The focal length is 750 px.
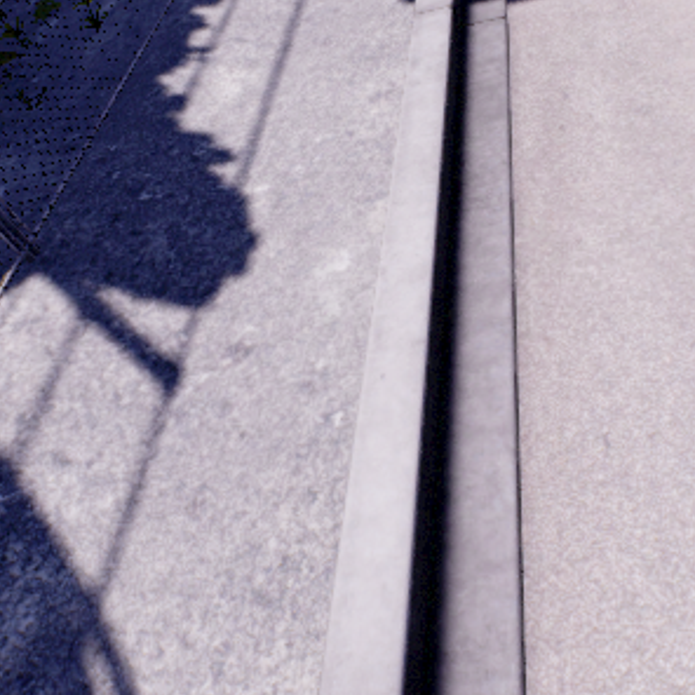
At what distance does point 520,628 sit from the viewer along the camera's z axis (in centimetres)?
324

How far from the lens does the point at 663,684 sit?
302 cm

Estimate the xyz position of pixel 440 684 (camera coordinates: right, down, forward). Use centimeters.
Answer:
(36, 126, 323)

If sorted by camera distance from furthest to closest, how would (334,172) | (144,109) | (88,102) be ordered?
(88,102) > (144,109) > (334,172)

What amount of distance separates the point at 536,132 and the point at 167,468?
3192 millimetres

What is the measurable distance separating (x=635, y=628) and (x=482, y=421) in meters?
1.06

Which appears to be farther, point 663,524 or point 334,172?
point 334,172

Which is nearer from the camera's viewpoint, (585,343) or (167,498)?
(585,343)

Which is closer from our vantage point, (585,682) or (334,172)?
(585,682)

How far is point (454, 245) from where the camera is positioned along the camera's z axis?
4.51m

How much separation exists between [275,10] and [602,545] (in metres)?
6.52

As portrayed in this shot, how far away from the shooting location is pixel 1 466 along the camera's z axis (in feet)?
15.9

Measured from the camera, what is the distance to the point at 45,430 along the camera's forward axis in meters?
4.96

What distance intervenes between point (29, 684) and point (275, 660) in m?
1.33

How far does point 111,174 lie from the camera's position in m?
6.36

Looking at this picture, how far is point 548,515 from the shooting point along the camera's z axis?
350cm

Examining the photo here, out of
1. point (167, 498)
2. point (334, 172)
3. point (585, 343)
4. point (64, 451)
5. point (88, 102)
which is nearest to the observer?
point (585, 343)

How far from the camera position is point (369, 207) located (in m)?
5.39

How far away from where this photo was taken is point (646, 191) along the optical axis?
4.30m

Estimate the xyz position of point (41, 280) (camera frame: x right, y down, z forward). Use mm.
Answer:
(-2340, -545, 5751)

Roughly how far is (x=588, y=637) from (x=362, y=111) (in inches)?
171

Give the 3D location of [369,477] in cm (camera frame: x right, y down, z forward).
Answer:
(10, 55, 358)

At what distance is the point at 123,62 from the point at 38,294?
335 centimetres
